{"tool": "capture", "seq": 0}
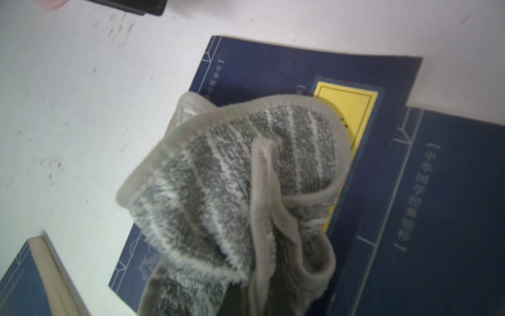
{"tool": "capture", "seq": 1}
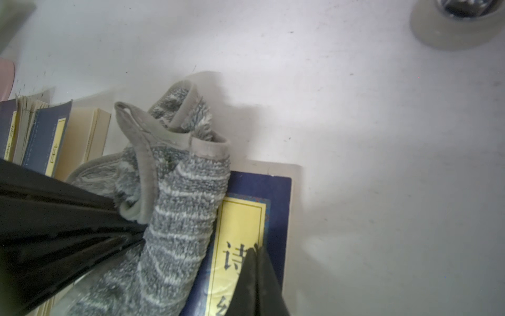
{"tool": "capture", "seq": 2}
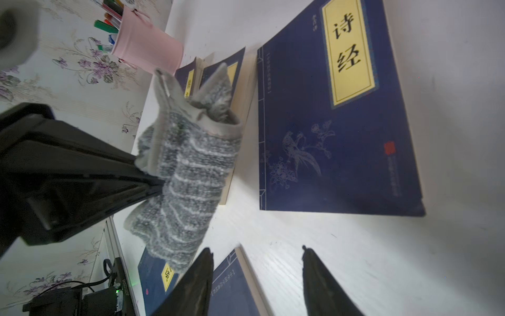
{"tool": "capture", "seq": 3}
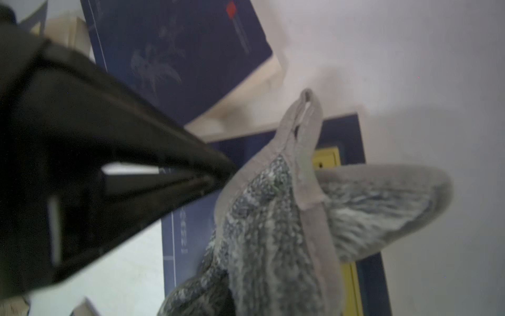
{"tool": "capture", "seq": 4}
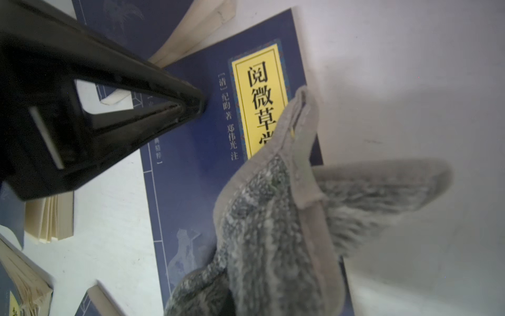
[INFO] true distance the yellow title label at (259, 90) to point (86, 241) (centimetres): 21.4
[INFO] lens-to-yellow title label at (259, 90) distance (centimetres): 11.4
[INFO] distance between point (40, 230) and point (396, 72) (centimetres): 30.5
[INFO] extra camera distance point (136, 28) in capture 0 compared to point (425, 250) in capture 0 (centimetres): 9.0
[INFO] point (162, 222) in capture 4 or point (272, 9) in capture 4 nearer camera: point (272, 9) in capture 4
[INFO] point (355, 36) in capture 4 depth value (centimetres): 10.0
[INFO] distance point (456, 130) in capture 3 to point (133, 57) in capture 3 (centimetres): 22.2
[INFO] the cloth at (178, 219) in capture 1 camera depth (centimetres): 10.0
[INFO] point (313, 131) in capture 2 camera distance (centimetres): 15.2
